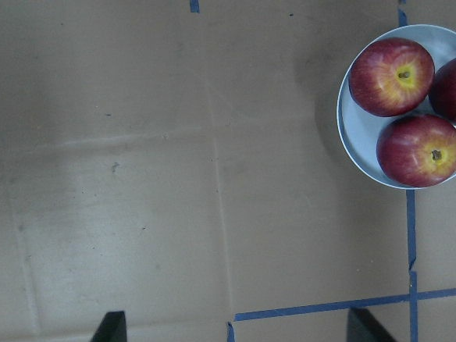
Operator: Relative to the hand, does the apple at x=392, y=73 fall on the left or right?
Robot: right
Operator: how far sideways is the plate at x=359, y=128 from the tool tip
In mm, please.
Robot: 162 right
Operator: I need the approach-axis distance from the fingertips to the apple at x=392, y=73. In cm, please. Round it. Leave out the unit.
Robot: 21
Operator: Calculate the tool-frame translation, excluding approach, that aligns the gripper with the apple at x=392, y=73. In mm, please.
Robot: 165 right, 149 up
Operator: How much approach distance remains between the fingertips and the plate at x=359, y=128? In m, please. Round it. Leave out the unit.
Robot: 0.27
